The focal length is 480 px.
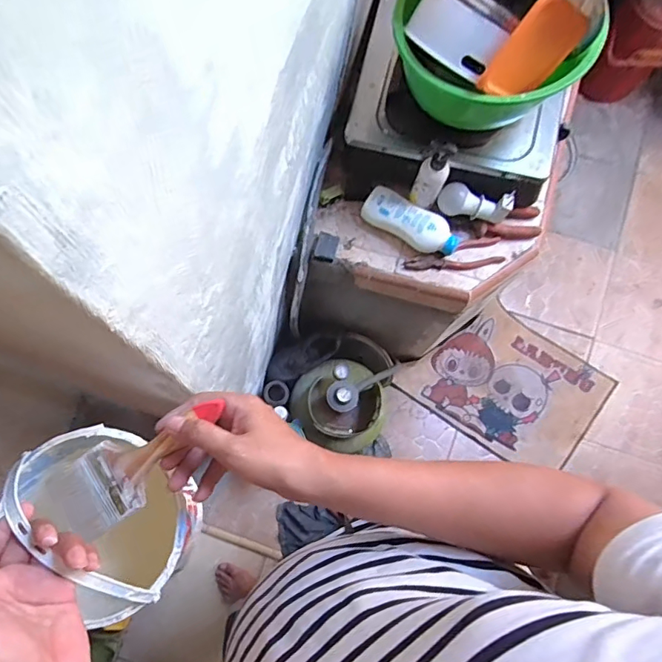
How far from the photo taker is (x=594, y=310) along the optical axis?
5.294 ft

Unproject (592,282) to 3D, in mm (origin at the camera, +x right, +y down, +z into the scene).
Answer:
(805, -134, 1649)

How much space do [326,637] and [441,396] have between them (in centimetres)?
122.5

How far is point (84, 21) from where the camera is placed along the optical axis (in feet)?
0.659

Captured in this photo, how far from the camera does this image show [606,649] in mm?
210

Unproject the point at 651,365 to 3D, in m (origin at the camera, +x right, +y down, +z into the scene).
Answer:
(0.955, 0.121, 1.573)

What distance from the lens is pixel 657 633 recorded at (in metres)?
0.219

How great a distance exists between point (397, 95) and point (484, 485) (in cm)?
83.9

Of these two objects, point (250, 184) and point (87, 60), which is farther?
point (250, 184)

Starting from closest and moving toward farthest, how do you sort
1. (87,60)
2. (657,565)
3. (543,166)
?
(87,60) → (657,565) → (543,166)

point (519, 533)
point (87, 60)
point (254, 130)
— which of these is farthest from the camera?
point (254, 130)

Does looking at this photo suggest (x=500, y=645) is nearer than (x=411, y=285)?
Yes

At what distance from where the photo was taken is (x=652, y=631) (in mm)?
221

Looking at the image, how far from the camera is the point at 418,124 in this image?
96.9 centimetres

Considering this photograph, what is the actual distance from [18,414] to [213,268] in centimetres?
77.3

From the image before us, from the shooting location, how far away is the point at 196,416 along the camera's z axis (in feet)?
1.244

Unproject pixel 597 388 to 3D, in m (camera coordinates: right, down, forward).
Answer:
(0.773, 0.185, 1.508)

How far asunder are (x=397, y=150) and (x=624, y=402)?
3.437 ft

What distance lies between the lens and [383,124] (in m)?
0.986

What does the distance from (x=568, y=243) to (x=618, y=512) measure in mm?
1450

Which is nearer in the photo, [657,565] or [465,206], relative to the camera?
[657,565]

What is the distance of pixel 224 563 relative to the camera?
1236mm

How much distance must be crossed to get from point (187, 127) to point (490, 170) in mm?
775
